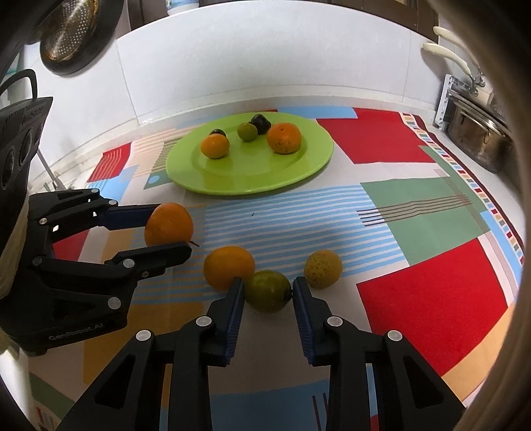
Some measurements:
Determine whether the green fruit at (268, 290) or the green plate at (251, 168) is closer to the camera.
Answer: green fruit
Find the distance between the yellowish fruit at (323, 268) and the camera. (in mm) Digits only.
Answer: 124
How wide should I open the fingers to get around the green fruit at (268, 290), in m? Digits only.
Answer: 0.025
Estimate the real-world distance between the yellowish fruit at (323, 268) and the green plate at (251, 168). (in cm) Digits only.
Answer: 15.3
